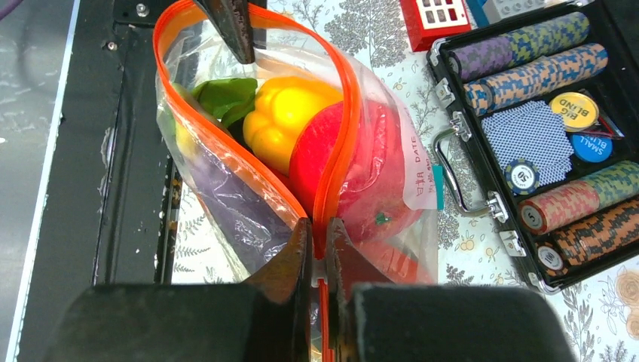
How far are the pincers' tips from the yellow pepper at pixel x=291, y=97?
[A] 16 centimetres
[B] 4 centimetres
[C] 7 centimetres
C
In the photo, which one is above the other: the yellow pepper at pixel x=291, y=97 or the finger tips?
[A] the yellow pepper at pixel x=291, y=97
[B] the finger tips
A
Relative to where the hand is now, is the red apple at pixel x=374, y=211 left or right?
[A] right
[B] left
A
